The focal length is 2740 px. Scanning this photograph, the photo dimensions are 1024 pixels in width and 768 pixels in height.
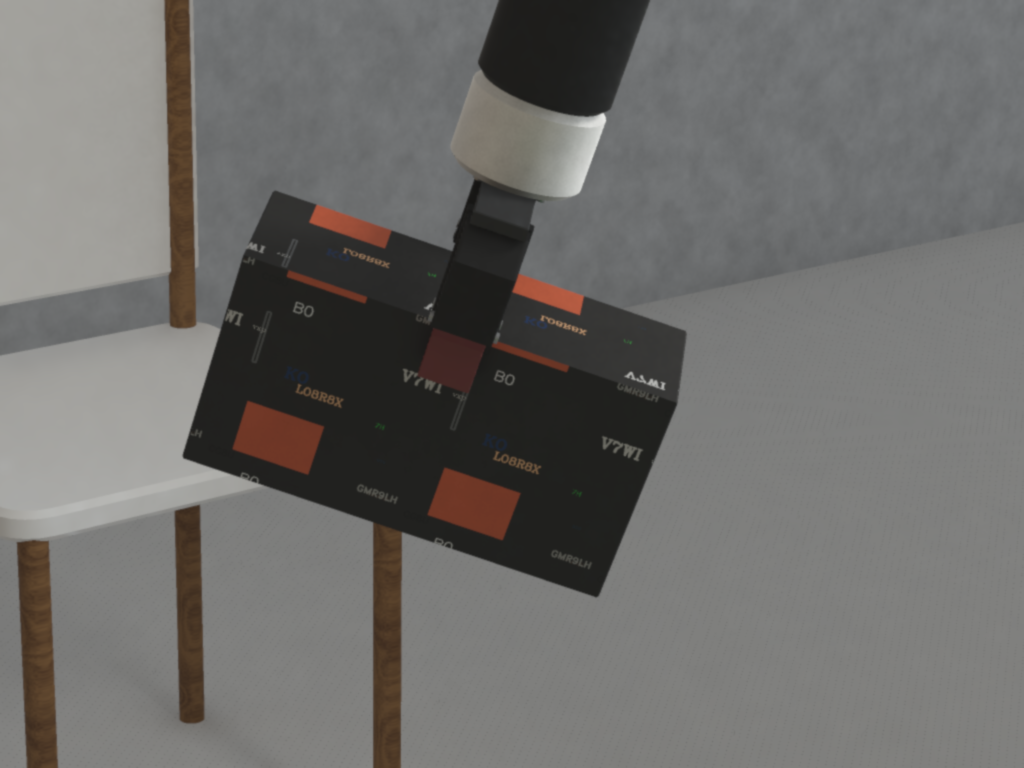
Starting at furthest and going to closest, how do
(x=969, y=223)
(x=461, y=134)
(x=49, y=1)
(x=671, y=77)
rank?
(x=969, y=223) → (x=671, y=77) → (x=49, y=1) → (x=461, y=134)

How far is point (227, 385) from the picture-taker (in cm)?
113.0

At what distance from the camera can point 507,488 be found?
1.14 metres

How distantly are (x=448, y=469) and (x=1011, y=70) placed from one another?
3995 mm

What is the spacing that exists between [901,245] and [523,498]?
385.5 cm

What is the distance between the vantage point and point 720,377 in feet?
13.82

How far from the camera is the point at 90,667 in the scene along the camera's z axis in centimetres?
317.5

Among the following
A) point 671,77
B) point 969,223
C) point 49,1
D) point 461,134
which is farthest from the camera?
point 969,223

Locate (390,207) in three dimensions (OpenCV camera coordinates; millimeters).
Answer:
(-186, -271, 4198)

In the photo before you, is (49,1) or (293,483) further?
(49,1)

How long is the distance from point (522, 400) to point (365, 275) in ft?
0.27

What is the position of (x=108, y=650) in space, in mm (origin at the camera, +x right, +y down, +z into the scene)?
(-474, 313, 3220)

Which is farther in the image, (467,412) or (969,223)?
(969,223)

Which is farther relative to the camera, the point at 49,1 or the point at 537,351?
the point at 49,1

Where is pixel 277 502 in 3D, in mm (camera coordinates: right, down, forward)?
(-315, 159, 3682)

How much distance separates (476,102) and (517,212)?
5.1 cm

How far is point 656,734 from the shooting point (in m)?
3.03

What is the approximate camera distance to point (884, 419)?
4042mm

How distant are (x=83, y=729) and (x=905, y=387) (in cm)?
162.6

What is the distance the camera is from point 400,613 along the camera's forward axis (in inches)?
105.41

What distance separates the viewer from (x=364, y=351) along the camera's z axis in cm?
111.5

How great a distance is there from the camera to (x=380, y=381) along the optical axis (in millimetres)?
1121

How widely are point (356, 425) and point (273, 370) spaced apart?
0.04 metres
